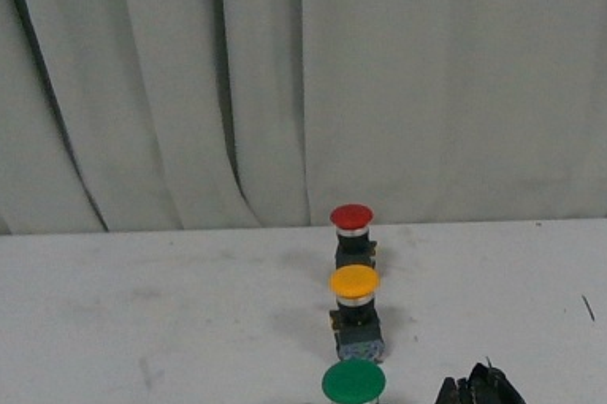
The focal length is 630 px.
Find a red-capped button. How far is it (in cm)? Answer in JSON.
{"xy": [349, 216], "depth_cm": 55.9}
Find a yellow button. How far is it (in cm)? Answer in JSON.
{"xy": [352, 281], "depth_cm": 46.8}
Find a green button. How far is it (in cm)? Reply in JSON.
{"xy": [352, 382], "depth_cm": 37.3}
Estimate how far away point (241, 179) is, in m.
0.65
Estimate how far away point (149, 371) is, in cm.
50.2
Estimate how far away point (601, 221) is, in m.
0.69
